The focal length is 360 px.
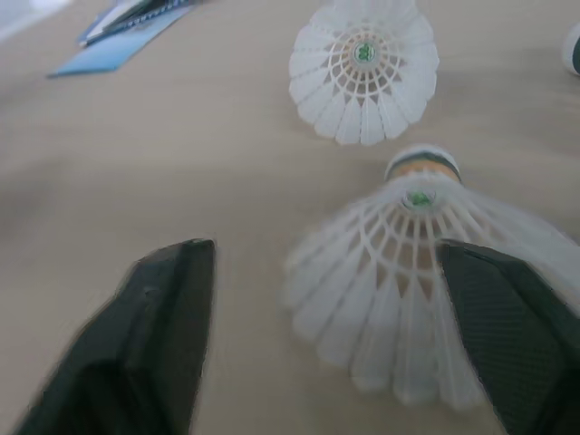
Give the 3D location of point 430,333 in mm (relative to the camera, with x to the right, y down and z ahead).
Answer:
(39, 32, 98)

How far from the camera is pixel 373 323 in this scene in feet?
0.353

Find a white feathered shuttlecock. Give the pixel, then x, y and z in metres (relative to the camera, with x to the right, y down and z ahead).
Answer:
[411, 273], at (0.038, 0.018, 0.114)

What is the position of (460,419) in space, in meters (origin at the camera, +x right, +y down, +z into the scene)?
(0.039, 0.047, 0.082)

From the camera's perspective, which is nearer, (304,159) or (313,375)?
(313,375)

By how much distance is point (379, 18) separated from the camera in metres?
0.151

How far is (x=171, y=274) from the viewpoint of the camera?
0.231ft

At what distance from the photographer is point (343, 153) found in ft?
0.529

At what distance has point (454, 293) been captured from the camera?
0.094m

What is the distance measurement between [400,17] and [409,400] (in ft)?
0.468

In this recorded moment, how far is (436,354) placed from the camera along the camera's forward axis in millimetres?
94

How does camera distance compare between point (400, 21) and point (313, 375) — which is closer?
point (313, 375)

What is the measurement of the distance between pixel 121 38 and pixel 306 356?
44.9 centimetres

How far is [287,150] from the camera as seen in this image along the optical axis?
17.2 cm

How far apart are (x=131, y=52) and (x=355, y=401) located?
1.299 ft

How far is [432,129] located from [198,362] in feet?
0.436

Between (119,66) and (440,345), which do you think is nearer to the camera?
(440,345)

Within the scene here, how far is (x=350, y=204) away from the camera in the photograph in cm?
14.0
